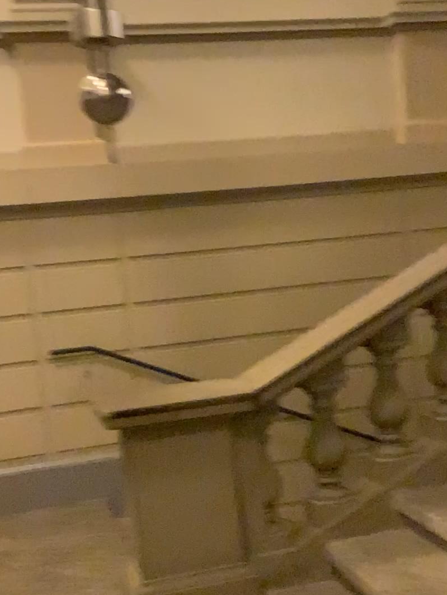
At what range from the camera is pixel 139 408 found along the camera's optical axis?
3.34 m

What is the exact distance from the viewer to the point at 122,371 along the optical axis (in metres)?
3.68

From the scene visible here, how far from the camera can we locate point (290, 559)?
11.6ft

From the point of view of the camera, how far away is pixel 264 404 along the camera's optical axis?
11.4 ft

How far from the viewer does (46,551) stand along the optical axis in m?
4.65

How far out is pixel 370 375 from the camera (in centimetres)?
366

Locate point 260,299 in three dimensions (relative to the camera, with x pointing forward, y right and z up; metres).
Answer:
(3.72, 0.16, -0.01)

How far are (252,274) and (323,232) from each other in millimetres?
346

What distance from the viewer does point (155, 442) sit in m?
3.34

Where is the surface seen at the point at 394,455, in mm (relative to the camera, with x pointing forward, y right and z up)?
(3670, 714, -657)

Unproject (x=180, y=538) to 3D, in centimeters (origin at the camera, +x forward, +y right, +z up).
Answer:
(339, -16, -92)

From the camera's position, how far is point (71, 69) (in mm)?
3250

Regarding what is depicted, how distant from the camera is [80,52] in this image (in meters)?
3.28

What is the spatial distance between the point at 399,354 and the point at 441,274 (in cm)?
38
